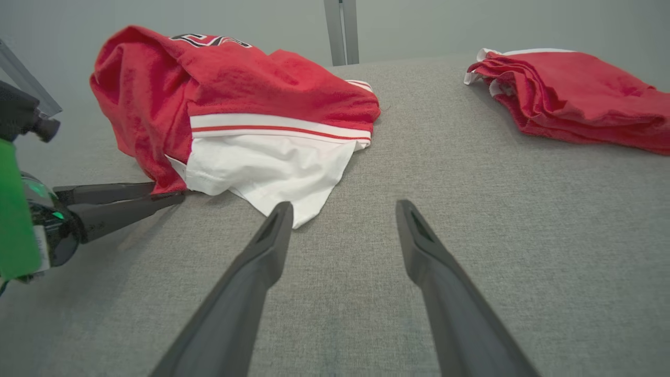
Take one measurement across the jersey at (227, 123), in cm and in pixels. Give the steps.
Actual size ≈ 14.0 cm
Edge pixels: (210, 195), (247, 43)
Apparent size = √((247 − 210)² + (195 − 43)²) = 156 px
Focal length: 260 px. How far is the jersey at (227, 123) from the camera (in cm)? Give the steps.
Depth = focal length × actual size ÷ apparent size = 260 × 14.0 ÷ 156 = 23.3 cm
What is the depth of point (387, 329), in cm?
15.8
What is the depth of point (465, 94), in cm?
30.3
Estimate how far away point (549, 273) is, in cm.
16.3
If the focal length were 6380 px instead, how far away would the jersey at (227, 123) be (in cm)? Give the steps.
Depth = focal length × actual size ÷ apparent size = 6380 × 14.0 ÷ 156 = 572.6 cm
